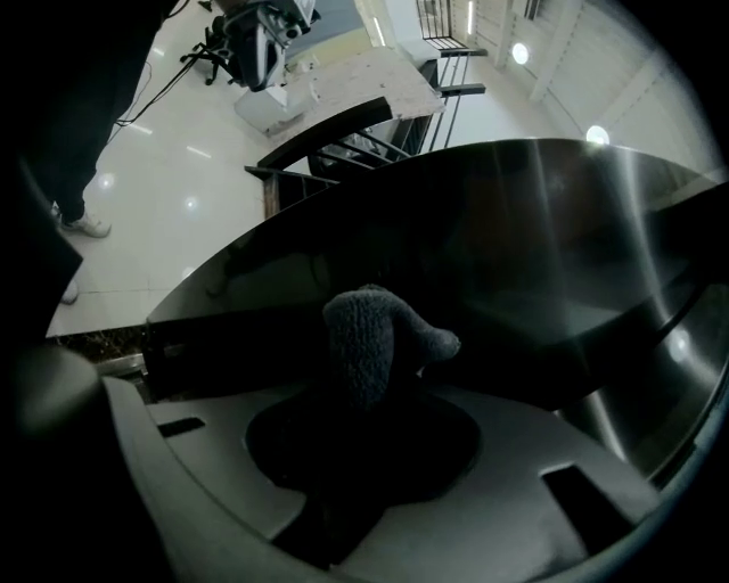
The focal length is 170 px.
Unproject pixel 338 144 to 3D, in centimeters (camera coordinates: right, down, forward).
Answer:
(-23.2, -124.5, 124.1)

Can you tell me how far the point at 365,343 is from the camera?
0.079m

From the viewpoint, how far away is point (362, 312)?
8.2 centimetres

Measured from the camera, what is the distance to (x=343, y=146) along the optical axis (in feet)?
4.205

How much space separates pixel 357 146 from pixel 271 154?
30.83 inches

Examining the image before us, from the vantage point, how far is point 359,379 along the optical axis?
7.7 cm

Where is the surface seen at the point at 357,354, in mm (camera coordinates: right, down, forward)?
(-4, 32, 78)

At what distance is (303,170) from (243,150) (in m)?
1.016

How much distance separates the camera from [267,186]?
4.232 feet

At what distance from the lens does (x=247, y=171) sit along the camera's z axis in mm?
1146

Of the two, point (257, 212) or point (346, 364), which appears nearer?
point (346, 364)

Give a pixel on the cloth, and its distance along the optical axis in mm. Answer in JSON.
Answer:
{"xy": [369, 336], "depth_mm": 80}

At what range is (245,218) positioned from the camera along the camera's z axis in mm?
1126

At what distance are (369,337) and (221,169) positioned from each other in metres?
1.661

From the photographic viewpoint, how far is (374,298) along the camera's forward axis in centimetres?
8.6

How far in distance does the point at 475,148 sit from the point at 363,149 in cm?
179.7
